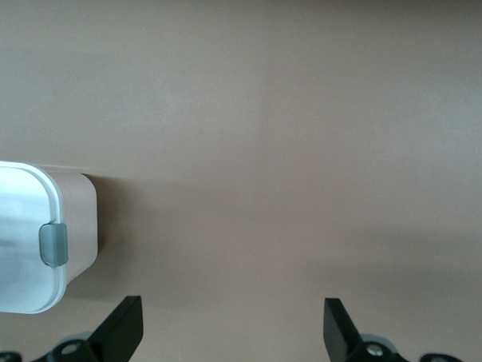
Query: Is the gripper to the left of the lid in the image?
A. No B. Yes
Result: A. No
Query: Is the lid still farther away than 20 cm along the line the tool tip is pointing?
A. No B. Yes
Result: B. Yes
